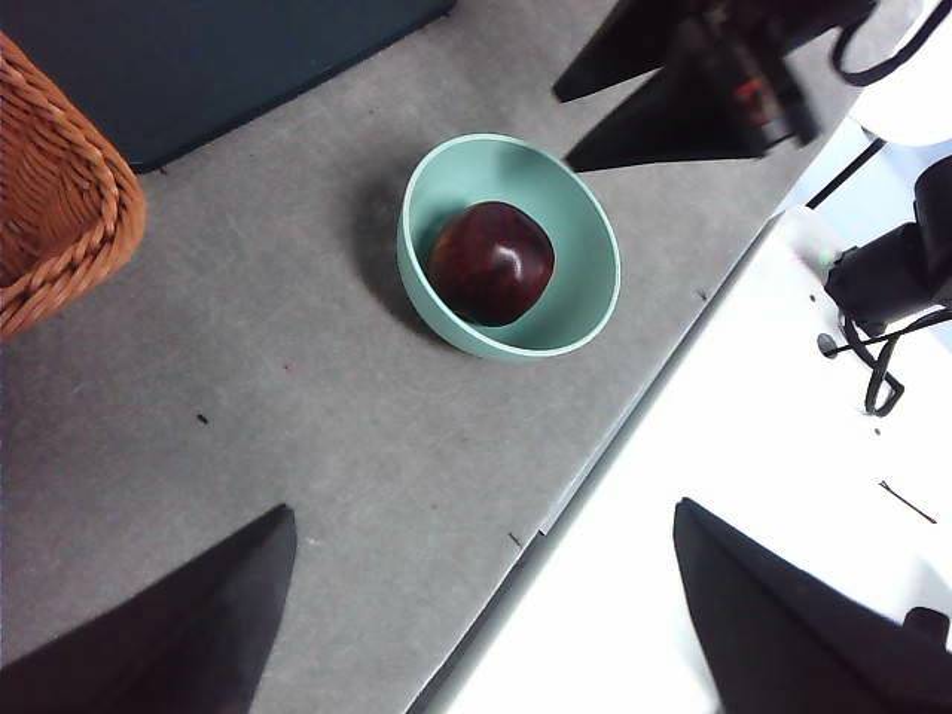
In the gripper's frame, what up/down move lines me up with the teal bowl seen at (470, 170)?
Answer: It's 3.9 cm up in the gripper's frame.
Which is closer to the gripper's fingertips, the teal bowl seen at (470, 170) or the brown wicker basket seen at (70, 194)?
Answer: The brown wicker basket sits closer.
